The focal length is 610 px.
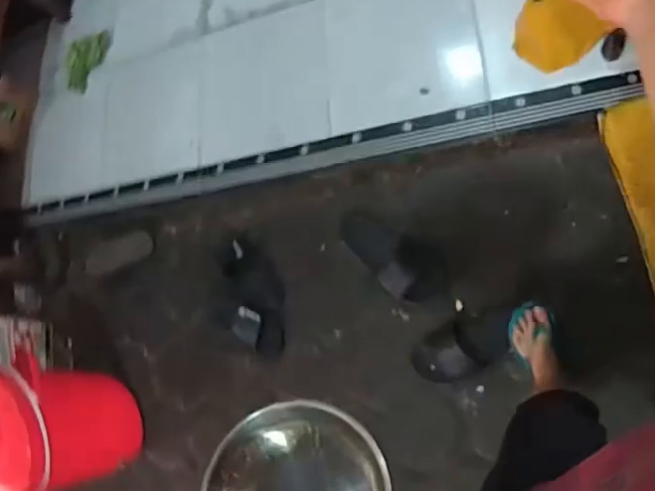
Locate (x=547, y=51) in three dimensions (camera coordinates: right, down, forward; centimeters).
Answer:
(28.7, -25.4, 73.8)

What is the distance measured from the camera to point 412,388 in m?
1.360

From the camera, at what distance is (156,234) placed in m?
1.672

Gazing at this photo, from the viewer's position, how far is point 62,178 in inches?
70.28

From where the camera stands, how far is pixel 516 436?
76.9 cm

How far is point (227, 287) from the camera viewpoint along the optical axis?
5.098 feet

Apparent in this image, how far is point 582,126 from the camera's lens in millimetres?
1269

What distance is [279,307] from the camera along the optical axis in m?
1.510

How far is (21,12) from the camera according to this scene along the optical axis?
1.737 m

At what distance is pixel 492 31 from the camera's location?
1.310 metres
